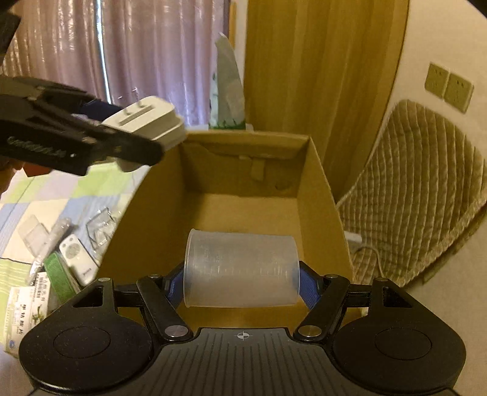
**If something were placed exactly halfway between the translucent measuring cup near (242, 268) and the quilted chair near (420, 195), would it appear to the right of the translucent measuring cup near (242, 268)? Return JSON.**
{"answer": "yes"}

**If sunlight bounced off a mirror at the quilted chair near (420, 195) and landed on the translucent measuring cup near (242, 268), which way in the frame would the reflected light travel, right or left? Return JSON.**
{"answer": "left"}

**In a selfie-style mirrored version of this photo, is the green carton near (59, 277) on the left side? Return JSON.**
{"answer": "no"}

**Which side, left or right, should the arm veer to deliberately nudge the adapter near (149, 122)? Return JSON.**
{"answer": "left"}

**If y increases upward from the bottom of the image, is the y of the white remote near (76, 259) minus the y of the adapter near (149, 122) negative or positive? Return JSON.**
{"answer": "negative"}

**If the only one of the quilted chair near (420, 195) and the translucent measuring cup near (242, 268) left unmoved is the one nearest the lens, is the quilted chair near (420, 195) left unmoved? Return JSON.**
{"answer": "no"}

